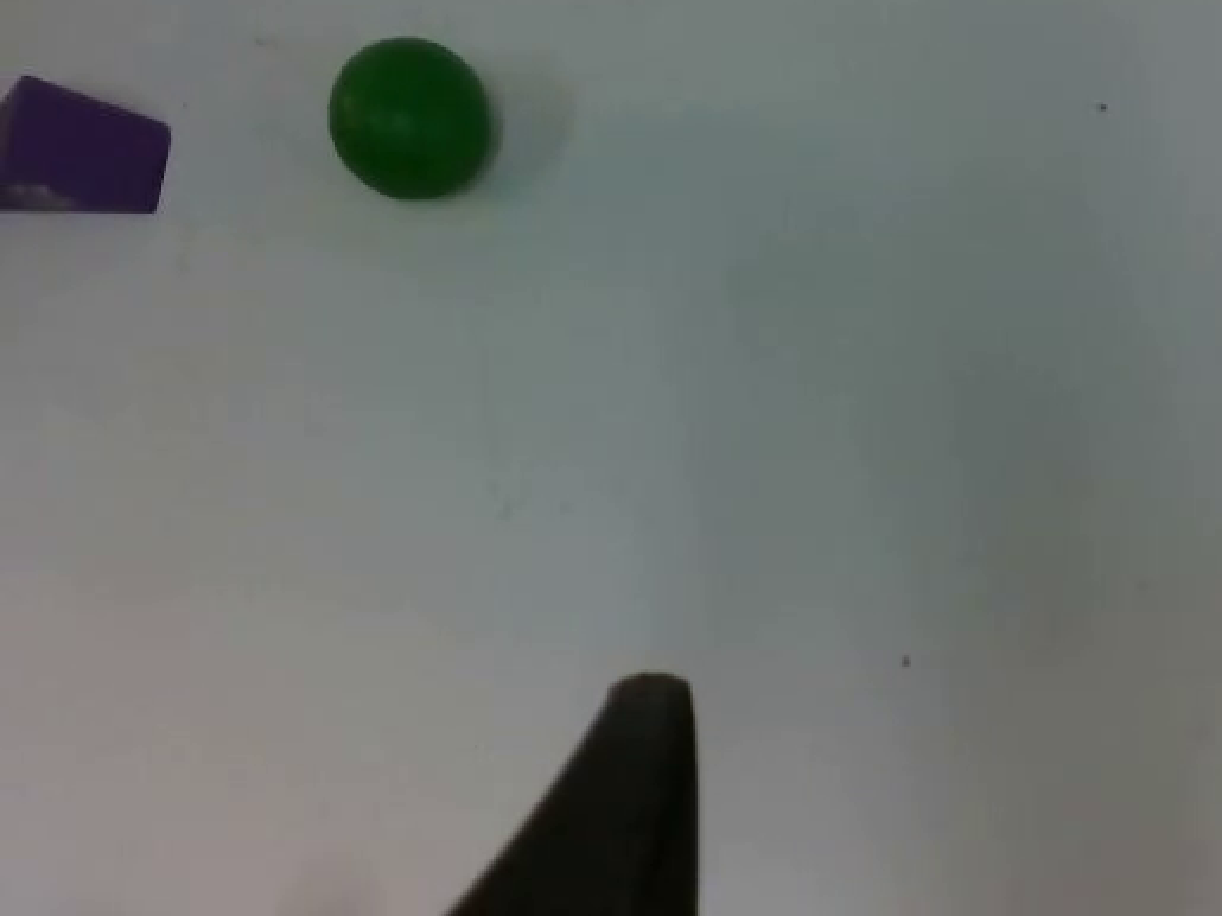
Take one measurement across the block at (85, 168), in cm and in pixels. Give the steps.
Actual span ≈ 3.3 cm
Edges: (85, 96), (85, 212)
Span in the image = 212 − 96 = 116 px
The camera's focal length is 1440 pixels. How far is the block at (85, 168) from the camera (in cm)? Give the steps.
Distance from the camera = focal length × actual span ÷ span in the image = 1440 × 3.3 ÷ 116 = 41.0 cm
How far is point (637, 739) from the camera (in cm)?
10.0
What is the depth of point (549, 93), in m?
0.431
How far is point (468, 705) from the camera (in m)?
0.371
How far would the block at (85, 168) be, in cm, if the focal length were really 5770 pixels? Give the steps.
Distance from the camera = focal length × actual span ÷ span in the image = 5770 × 3.3 ÷ 116 = 164.1 cm
